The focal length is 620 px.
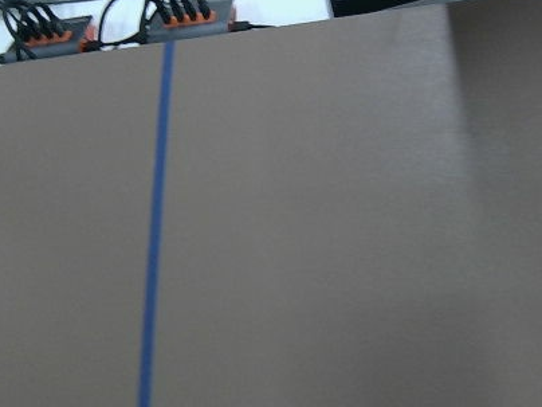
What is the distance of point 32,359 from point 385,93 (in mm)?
377

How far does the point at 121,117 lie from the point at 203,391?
0.27 meters

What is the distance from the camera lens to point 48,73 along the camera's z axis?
0.65 metres

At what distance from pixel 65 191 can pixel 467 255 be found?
1.227ft

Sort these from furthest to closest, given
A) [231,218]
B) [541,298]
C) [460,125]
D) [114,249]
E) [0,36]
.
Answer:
1. [0,36]
2. [114,249]
3. [231,218]
4. [460,125]
5. [541,298]

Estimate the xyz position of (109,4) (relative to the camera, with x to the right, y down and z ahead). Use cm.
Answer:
(-19.8, -24.4, 76.1)

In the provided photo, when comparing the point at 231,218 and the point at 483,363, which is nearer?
the point at 483,363

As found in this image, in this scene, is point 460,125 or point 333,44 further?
point 333,44

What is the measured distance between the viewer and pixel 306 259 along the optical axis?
1.610 feet

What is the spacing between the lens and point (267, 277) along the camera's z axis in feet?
1.64

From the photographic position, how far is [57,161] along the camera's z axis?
2.018 ft

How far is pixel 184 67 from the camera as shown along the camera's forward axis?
592 mm

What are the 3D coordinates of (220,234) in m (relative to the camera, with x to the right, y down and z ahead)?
(-0.042, 0.025, 0.526)

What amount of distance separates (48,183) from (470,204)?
394mm

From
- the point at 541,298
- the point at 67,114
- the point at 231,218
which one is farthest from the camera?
the point at 67,114

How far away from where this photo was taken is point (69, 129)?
0.62 meters

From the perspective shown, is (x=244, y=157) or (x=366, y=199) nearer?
(x=366, y=199)

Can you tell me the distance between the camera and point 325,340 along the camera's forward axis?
1.534 ft

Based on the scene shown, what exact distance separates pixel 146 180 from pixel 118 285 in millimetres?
95

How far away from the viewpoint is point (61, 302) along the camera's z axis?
0.56 m

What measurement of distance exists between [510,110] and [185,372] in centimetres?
32.5

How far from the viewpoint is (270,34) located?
22.31 inches

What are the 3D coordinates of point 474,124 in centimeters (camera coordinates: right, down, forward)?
(15.8, -6.1, 47.0)
